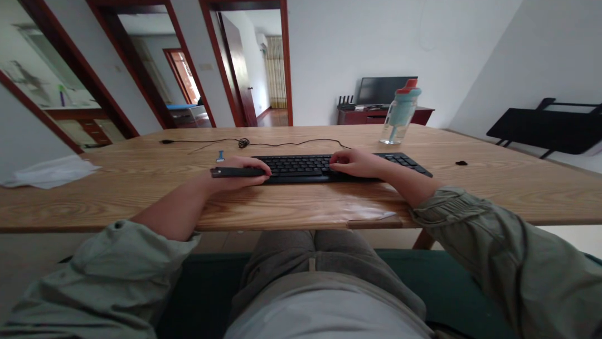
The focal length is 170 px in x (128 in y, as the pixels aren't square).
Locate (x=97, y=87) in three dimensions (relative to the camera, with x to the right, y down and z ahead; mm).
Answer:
(-2152, -1146, 1789)

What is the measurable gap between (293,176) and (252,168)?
0.107 meters

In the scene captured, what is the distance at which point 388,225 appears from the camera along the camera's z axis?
27.3cm

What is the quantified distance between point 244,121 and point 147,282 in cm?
288.9

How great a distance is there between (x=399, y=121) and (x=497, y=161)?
0.935 ft

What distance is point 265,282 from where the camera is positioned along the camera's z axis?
1.162ft

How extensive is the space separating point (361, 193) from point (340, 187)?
0.143 ft

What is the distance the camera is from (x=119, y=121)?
2.111 metres

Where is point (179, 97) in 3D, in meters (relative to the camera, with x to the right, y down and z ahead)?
(-3.991, -3.089, 5.610)

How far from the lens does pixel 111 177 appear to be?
16.07 inches

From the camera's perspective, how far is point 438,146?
0.592 meters

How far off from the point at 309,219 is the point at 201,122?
18.022 ft

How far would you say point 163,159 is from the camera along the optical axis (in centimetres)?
51.5

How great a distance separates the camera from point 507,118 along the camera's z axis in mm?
1942

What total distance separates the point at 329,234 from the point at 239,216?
16.36 inches

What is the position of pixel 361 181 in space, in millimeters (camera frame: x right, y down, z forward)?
(134, 36, 383)

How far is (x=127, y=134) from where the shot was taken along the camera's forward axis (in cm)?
231.9

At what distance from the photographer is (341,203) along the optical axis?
0.315 m
